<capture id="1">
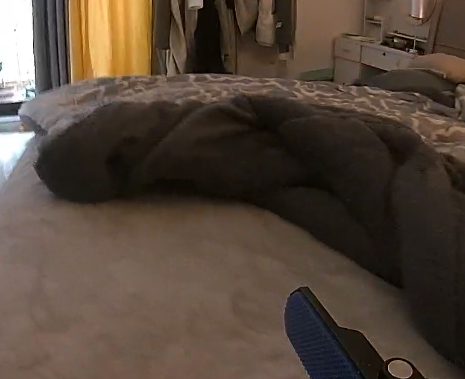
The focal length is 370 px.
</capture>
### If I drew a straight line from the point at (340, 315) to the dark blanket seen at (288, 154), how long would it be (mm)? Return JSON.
{"value_mm": 279}

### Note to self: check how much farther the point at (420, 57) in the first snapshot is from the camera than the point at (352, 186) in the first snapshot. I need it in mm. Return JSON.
{"value_mm": 1128}

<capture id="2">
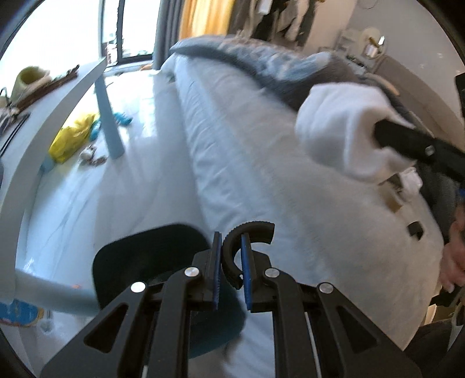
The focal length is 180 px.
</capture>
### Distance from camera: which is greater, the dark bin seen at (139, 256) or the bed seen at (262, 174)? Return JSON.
{"value": "dark bin"}

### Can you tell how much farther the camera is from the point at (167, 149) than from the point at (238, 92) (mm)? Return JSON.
{"value_mm": 467}

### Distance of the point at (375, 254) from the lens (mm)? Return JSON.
{"value_mm": 135}

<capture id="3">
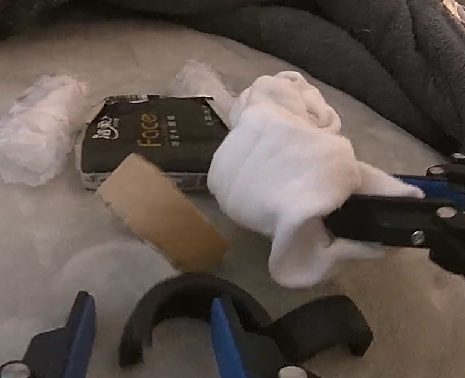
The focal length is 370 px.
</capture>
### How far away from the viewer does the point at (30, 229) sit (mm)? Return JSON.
{"value_mm": 127}

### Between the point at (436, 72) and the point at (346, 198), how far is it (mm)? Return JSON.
{"value_mm": 293}

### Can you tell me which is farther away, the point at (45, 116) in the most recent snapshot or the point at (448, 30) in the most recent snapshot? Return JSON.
{"value": "point at (448, 30) in the most recent snapshot"}

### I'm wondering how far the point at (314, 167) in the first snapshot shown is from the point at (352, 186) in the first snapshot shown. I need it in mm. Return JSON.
{"value_mm": 75}

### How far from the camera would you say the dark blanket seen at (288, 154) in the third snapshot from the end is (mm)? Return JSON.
{"value_mm": 583}

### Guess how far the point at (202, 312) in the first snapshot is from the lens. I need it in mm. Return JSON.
{"value_mm": 358}

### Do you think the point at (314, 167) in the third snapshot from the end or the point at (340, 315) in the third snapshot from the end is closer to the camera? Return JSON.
{"value": "point at (340, 315) in the third snapshot from the end"}

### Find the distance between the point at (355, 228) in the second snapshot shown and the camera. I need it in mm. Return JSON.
{"value_mm": 153}

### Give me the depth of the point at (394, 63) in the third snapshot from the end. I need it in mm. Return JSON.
{"value_mm": 1957}

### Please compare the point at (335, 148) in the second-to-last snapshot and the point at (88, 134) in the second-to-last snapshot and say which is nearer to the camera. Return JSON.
{"value": "point at (335, 148) in the second-to-last snapshot"}

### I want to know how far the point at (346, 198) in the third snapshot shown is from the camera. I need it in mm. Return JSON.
{"value_mm": 133}

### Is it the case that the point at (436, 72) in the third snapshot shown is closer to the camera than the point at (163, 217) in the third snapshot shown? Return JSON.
{"value": false}

